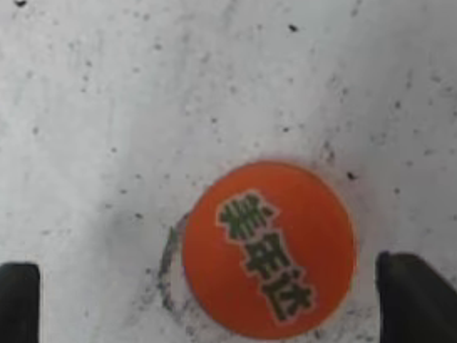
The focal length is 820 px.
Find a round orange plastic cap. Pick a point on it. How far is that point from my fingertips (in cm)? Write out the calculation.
Where the fingertips would meet: pixel (208, 327), depth ≈ 12.1 cm
Round orange plastic cap: pixel (270, 253), depth ≈ 13.3 cm
Forward = object depth − fingertip depth = 13.3 − 12.1 = 1.2 cm
Right of the fingertips ≈ 1.0 cm
Down from the fingertips ≈ -0.9 cm
Distance = √(forward² + right² + down²) = √(1.2² + 1.0² + (-0.9)²) = 1.8 cm
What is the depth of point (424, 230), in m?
0.141
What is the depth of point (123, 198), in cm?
14.9
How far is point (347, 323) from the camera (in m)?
0.144
